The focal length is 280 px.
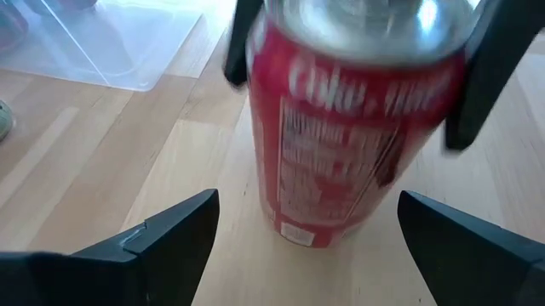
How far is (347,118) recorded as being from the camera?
0.236 ft

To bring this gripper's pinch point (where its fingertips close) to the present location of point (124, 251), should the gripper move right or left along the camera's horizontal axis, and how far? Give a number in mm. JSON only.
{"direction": "left", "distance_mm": 43}

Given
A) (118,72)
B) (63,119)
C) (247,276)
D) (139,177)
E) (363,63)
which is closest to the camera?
(363,63)

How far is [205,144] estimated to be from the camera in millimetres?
204

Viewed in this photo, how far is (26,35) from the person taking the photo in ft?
0.893

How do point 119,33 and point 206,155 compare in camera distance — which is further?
point 119,33

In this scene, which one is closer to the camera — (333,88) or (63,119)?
(333,88)

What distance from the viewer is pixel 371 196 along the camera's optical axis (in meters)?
0.107

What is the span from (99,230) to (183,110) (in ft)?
0.345

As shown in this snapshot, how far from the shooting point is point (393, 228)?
0.171 m

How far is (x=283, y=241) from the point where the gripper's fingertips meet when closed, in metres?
0.064

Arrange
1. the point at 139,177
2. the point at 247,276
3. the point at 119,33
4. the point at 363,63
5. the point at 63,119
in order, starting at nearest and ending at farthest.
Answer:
the point at 363,63, the point at 247,276, the point at 139,177, the point at 63,119, the point at 119,33

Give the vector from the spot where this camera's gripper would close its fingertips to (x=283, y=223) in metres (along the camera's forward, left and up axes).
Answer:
(0.030, 0.006, -0.015)

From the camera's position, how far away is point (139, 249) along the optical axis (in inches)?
2.42

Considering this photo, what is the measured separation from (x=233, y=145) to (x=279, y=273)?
0.309ft

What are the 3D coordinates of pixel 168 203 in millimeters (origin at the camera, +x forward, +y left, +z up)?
(177, 69, -31)

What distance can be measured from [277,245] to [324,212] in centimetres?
6.0

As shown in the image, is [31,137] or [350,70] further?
[31,137]

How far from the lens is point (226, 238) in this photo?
166 millimetres

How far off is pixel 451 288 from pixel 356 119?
0.055m

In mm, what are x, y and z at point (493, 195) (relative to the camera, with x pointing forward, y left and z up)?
(184, -148, -27)

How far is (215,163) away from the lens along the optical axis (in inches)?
7.67

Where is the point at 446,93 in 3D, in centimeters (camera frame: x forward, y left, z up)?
(7.3, -4.6, 1.7)

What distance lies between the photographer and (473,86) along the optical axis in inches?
2.94

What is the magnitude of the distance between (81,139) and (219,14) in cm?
19.1

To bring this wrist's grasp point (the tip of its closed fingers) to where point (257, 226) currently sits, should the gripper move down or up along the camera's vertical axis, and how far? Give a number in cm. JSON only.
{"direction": "down", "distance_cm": 2.5}
